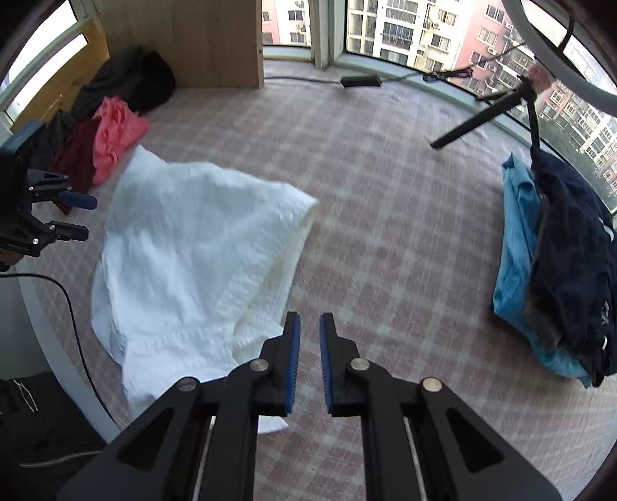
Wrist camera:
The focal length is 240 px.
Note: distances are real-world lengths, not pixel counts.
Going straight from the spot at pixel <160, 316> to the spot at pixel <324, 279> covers 16.5cm.
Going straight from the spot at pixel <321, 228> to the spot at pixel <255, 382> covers 18.4cm.
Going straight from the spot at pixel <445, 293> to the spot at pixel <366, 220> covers 11.1cm.
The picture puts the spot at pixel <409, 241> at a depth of 22.7cm.
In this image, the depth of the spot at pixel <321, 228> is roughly 23.6cm.
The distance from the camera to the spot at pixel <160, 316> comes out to 19.2cm.
